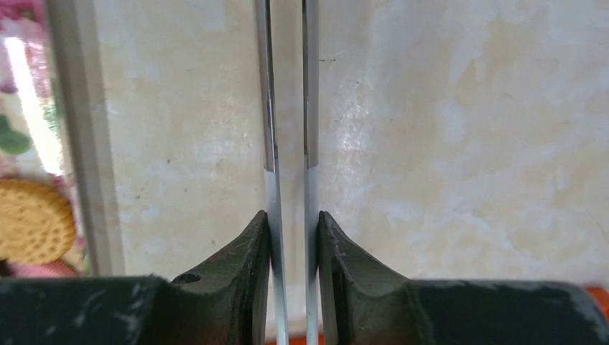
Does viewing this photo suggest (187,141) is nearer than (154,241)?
Yes

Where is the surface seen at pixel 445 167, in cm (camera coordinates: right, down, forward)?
(7.8, -0.4, 17.2)

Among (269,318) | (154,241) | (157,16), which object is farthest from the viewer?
(269,318)

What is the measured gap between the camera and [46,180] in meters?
0.157

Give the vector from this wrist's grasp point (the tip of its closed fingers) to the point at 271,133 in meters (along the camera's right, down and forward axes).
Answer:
(-0.013, -0.041, 0.009)

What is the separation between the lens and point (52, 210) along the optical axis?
6.03 inches

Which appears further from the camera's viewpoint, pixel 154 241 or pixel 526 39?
pixel 154 241

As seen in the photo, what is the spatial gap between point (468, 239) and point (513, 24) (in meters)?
0.121

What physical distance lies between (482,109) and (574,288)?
0.482 feet

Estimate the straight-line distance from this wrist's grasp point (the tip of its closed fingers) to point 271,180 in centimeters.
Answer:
2.7

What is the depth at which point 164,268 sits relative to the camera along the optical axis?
189mm

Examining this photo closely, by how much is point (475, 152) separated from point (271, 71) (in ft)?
0.386

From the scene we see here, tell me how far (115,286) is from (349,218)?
0.156 m

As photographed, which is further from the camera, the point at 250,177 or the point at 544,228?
the point at 544,228

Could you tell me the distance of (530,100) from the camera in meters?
0.159

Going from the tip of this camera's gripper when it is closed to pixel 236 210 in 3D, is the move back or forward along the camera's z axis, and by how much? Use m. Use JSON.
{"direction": "forward", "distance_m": 0.026}

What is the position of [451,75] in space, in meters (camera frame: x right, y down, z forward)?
(0.072, -0.048, 0.152)

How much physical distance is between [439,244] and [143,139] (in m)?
0.180

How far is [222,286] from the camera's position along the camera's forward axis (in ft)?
0.209

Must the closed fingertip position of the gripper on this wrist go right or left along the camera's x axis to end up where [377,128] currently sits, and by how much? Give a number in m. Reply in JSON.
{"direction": "right", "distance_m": 0.041}

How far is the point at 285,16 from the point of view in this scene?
137mm

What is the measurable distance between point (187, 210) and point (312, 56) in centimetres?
10.6

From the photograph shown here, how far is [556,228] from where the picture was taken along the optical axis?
0.193m

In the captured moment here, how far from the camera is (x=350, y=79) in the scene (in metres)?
0.150

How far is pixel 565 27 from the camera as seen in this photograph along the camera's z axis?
0.477ft

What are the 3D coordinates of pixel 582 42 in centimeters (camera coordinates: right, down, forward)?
(13.4, -6.4, 14.8)

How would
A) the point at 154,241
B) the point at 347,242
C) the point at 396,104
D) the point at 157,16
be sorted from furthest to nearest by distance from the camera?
the point at 154,241
the point at 396,104
the point at 157,16
the point at 347,242
